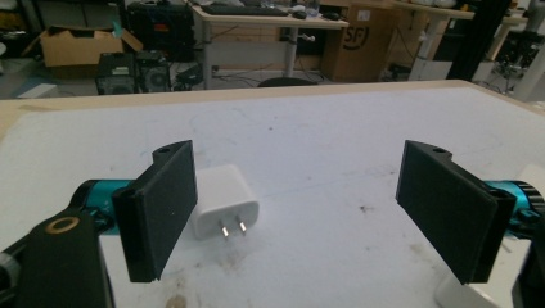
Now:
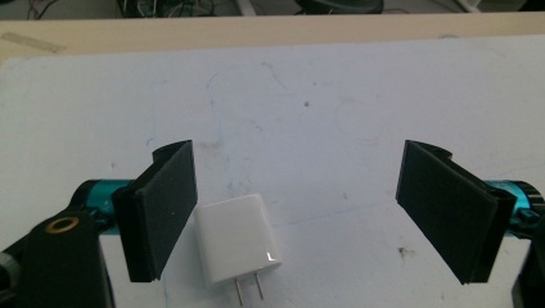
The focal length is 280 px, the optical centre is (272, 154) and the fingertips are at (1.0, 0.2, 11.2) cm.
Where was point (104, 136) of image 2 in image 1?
[104, 152]
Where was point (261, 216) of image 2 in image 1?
[238, 176]
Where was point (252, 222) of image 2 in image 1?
[231, 180]
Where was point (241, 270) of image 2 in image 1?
[224, 205]
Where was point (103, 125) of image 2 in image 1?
[104, 146]
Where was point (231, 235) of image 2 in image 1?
[214, 187]
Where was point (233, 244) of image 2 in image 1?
[216, 192]
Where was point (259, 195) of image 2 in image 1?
[235, 166]
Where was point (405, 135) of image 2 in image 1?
[352, 141]
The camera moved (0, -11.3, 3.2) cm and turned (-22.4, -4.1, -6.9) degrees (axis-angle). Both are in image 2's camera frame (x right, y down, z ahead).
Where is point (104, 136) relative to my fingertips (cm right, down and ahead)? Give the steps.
Match in image 1: (104, 152)
Lens distortion: small
Without the rotation = (104, 152) rotated by (22.4, 4.1, 6.9) degrees = (124, 18)
Shift in y = 18 - 136 = -118 px
Pixels from centre = 18 - 154 = -136 px
Depth = (focal length × move down - pixels from centre × move ahead) / shift = (280 × (-11.3) - (-136) × 3.2) / (-118) = (-3164 - (-435.2)) / (-118) = -2728.8 / (-118) = 23.1 cm
Right of the camera = (x - centre x) × depth / focal length = (104 - 272) × 23.1 / 280 = -13.9 cm
Down from the camera = (y - centre y) × depth / focal length = (136 - 154) × 23.1 / 280 = -1.5 cm
From the fingertips = (right, down, depth) - fingertips = (-13.9, -1.5, 23.1) - (1.0, 0.2, 11.2) = (-14.9, -1.7, 11.9) cm
Would closing now pinch that exact spot? no
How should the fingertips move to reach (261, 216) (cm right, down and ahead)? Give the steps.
Match in image 1: (238, 176)
Lens distortion: small
Without the rotation = (238, 176) rotated by (22.4, 4.1, 6.9) degrees = (262, 61)
Shift in y = 61 - 216 = -155 px
Pixels from centre = 61 - 154 = -93 px
Depth = (focal length × move down - pixels from centre × move ahead) / shift = (280 × (-11.3) - (-93) × 3.2) / (-155) = (-3164 - (-297.6)) / (-155) = -2866.4 / (-155) = 18.5 cm
Right of the camera = (x - centre x) × depth / focal length = (261 - 272) × 18.5 / 280 = -0.7 cm
Down from the camera = (y - centre y) × depth / focal length = (216 - 154) × 18.5 / 280 = 4.1 cm
From the fingertips = (right, down, depth) - fingertips = (-0.7, 4.1, 18.5) - (1.0, 0.2, 11.2) = (-1.7, 3.9, 7.3) cm
Would closing now pinch that exact spot? no
